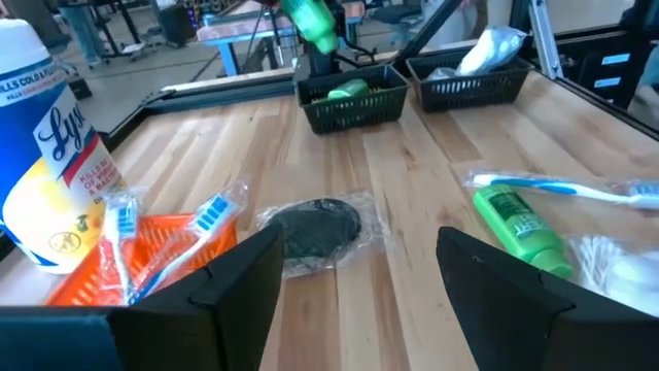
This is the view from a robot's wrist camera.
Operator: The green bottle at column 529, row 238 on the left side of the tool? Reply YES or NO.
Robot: NO
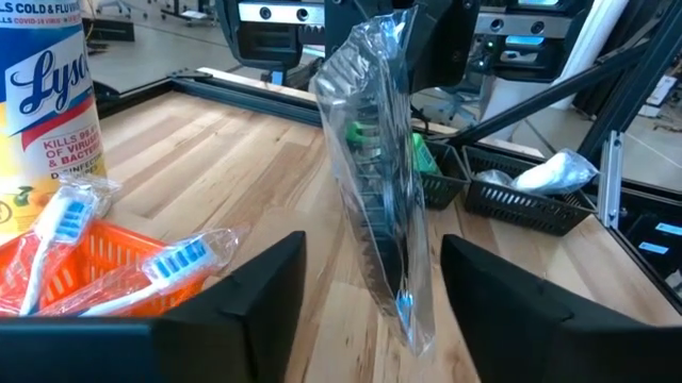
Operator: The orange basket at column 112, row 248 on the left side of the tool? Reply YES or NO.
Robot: YES
